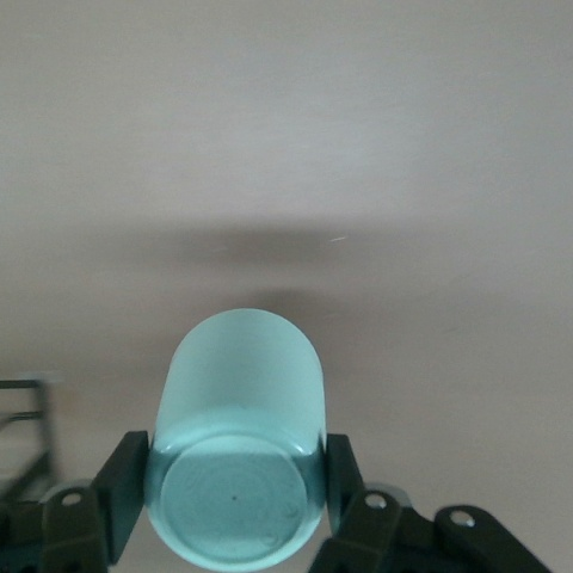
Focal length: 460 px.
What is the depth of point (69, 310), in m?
0.354
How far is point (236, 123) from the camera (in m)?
0.322
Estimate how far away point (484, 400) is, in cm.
35.9
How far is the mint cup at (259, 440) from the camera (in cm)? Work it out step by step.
Real size ≈ 5.1 cm
Opposite edges: (154, 438), (323, 442)
Apparent size = √((323 - 154)² + (442 - 438)²) = 169 px
Distance from the camera = focal length · real size / apparent size = 460 · 5.1 / 169 = 13.9 cm
